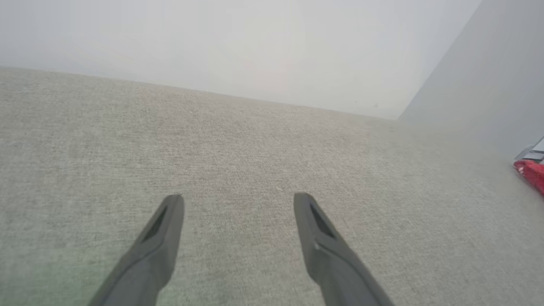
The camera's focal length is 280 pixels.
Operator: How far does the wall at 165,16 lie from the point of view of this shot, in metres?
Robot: 0.379 m
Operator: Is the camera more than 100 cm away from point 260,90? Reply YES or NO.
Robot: NO
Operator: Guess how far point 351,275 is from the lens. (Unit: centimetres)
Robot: 6.7 cm
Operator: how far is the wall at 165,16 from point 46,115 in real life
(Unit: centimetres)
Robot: 26.0 cm
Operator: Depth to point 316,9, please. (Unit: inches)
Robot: 18.6 in
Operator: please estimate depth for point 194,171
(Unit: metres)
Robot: 0.176 m
